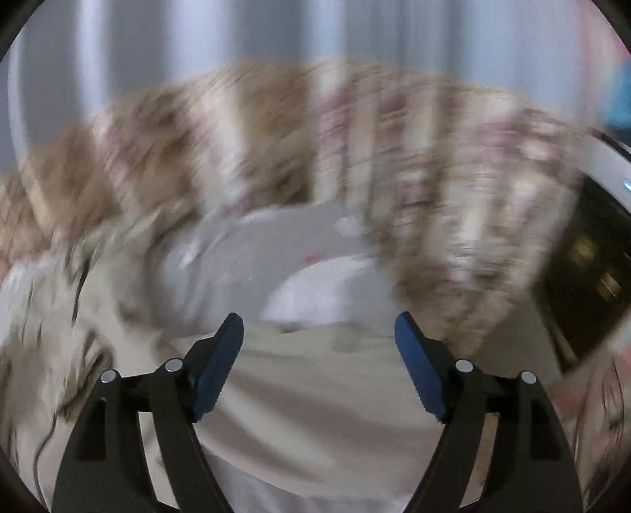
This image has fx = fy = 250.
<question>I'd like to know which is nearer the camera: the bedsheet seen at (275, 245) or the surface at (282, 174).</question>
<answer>bedsheet seen at (275, 245)</answer>
